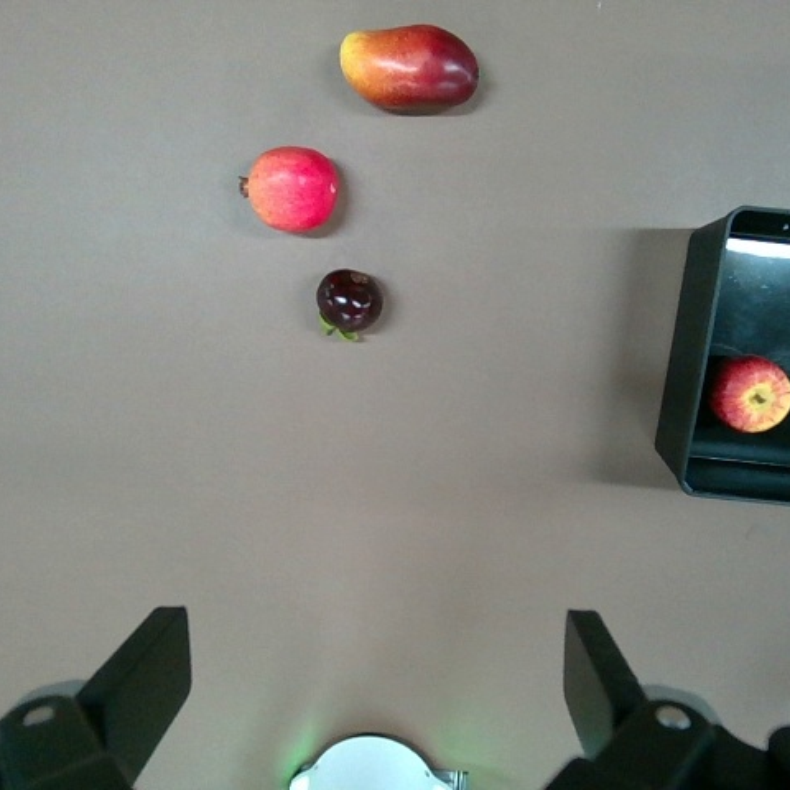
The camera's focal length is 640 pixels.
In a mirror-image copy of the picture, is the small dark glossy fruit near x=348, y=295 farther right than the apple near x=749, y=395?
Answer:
yes
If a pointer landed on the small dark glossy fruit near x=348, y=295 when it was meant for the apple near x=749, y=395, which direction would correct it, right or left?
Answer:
right
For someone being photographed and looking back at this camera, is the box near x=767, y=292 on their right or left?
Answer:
left
